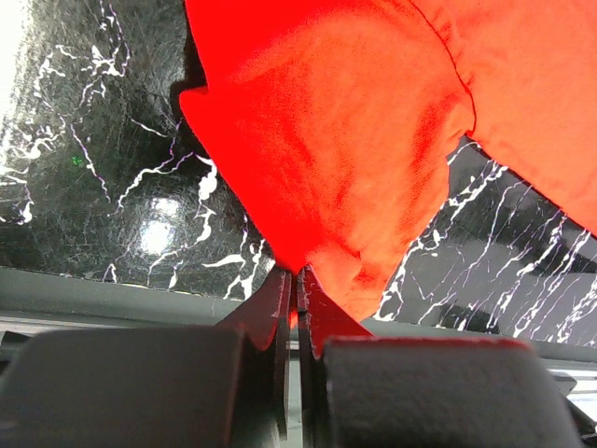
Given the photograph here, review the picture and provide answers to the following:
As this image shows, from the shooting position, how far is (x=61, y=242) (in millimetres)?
164

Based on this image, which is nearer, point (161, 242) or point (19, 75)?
point (19, 75)

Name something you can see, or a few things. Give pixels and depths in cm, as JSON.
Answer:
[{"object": "bright red t-shirt", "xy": [345, 140], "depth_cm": 20.1}, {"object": "black marbled table", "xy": [94, 178], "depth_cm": 15.8}]

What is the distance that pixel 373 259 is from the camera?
0.24 meters

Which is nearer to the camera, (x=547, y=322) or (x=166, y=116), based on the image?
(x=166, y=116)

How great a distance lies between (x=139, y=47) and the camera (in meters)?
0.14

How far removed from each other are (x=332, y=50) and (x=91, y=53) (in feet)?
0.34

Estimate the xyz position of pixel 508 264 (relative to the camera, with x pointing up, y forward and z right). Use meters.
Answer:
(-0.034, 0.327, 0.190)

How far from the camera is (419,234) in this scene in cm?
25.3

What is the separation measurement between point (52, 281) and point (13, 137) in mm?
72

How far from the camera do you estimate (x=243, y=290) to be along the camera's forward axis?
21.9 centimetres

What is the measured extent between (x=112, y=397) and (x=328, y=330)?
57 millimetres

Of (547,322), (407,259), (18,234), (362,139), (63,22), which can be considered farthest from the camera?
(547,322)

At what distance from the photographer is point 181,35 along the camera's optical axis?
14.8cm

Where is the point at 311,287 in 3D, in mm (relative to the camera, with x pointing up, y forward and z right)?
(-19, 117, 4)

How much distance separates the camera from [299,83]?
17.5 cm

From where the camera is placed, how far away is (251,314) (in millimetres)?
92

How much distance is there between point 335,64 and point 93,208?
13.3 centimetres
